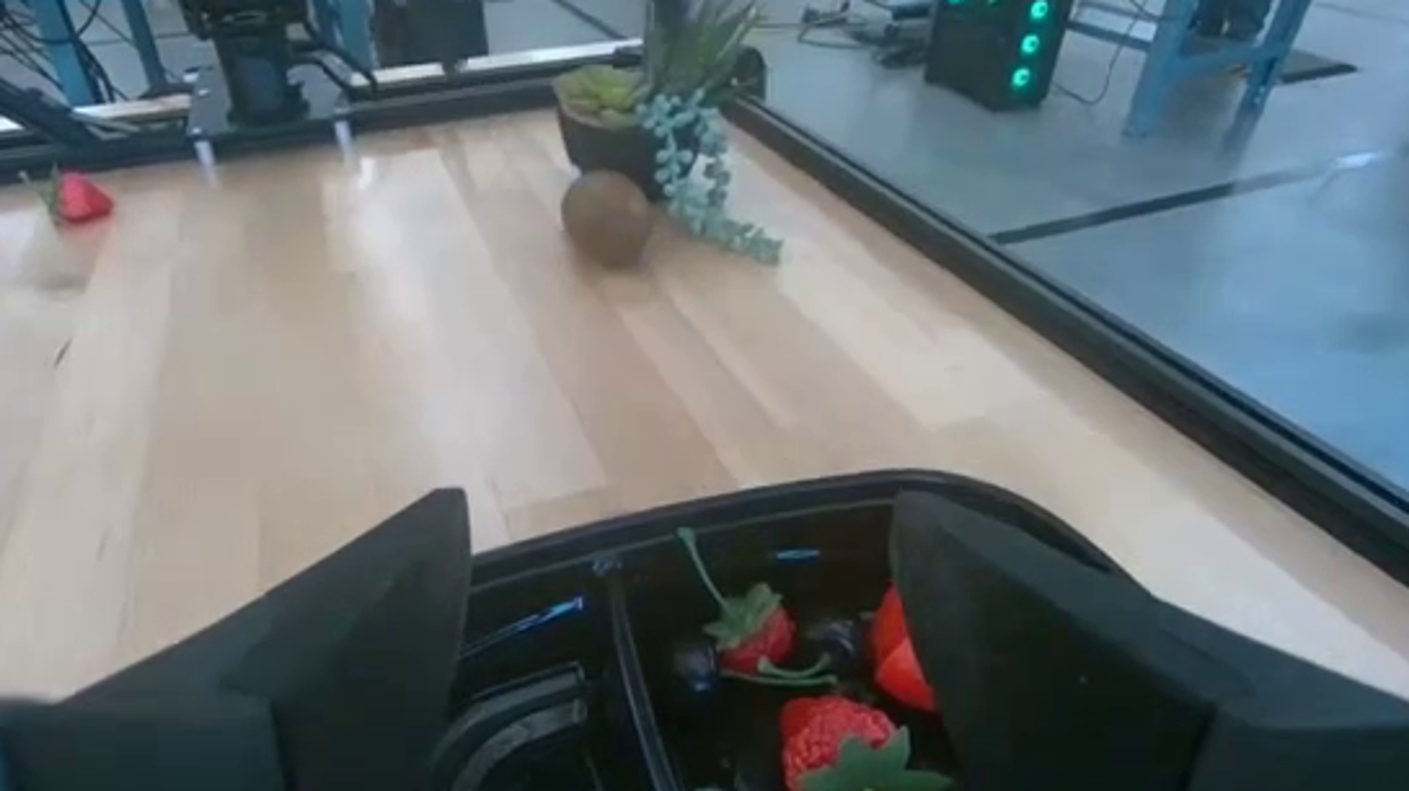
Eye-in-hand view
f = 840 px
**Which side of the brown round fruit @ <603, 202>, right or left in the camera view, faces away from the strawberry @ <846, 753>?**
Left

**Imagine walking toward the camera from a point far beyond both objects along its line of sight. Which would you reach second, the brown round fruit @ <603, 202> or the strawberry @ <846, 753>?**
The strawberry

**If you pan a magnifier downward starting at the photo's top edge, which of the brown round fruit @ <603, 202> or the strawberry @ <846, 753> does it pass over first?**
The brown round fruit

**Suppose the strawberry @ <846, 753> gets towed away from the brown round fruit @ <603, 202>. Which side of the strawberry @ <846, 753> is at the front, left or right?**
Right

